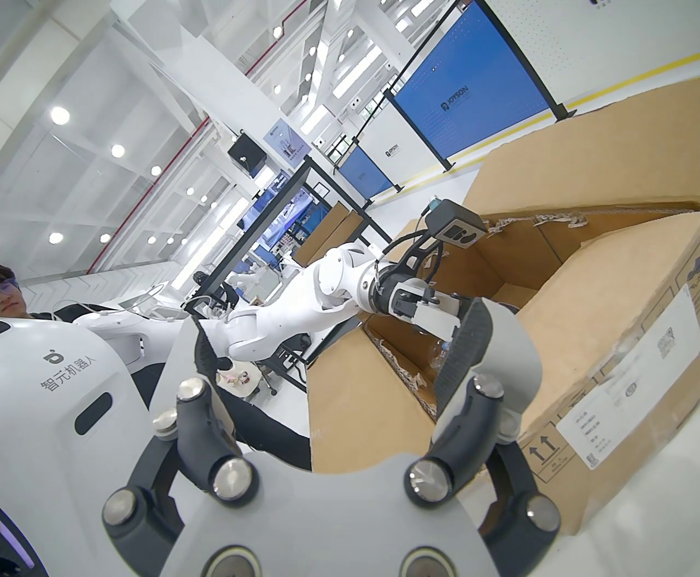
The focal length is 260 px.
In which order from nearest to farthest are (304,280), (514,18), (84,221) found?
(304,280), (514,18), (84,221)

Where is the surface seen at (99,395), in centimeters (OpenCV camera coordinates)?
(-29.9, 13.3, 31.6)

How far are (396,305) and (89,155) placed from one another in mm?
5491

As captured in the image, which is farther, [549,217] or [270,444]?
[270,444]

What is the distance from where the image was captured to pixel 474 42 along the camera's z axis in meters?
1.752

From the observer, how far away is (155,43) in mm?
3123

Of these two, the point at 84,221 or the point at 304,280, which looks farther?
the point at 84,221

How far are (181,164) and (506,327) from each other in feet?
20.221

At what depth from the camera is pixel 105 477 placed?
0.911ft

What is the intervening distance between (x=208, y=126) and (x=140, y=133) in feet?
3.640

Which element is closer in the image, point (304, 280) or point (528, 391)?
point (528, 391)

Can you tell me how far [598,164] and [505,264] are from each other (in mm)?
208

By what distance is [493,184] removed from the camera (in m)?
0.376

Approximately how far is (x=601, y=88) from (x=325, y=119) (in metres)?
5.035

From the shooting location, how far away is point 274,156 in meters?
3.722

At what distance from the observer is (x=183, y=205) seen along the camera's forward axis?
5367 millimetres

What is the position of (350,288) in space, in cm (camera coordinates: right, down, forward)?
(0.8, 0.5, 38.0)

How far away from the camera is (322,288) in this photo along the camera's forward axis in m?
0.423

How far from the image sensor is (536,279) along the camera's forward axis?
0.397 metres

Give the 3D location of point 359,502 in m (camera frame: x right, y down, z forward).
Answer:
(0.003, 0.045, 0.055)

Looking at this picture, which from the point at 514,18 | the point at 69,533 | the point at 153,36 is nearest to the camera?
the point at 69,533

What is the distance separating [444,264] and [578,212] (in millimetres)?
204

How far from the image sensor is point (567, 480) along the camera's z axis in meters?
0.174
